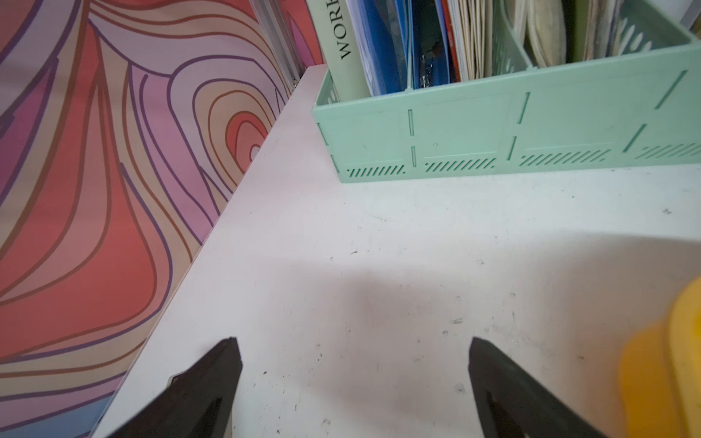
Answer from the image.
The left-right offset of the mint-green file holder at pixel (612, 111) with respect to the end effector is 179 millimetres to the right.
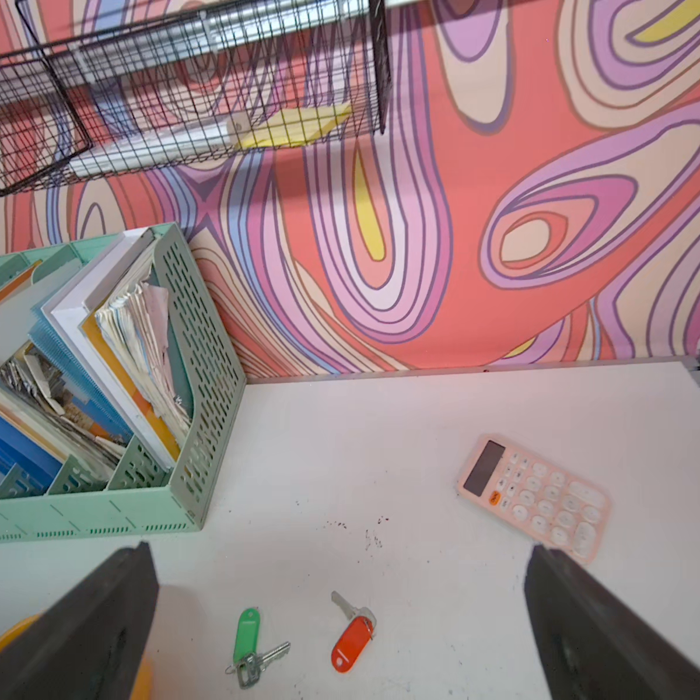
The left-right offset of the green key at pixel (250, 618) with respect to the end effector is 102 millimetres to the left.
